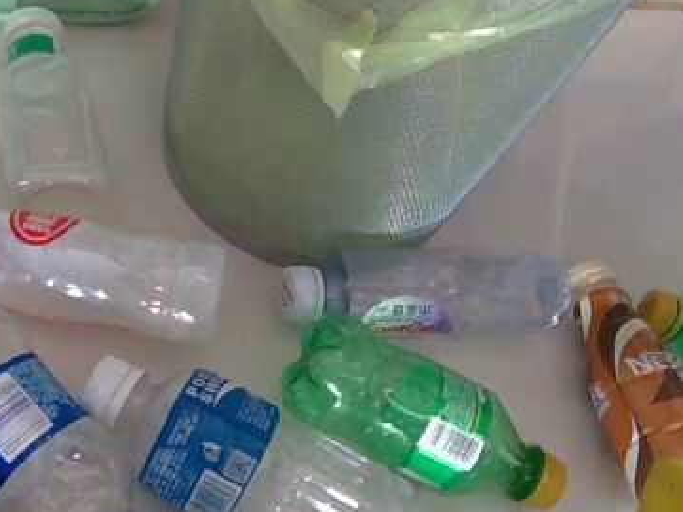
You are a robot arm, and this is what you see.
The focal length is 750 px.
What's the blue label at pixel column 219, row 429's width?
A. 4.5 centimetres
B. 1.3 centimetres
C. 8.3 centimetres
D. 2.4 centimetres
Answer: A
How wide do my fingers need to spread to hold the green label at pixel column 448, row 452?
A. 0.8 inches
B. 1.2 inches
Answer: B
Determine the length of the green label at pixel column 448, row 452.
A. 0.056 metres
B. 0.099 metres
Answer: A
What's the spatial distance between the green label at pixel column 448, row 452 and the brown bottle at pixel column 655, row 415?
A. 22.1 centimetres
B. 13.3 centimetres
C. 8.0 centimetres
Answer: B
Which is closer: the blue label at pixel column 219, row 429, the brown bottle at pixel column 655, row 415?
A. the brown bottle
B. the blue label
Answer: B
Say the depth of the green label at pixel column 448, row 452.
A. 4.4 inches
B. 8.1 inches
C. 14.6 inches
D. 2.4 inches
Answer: C
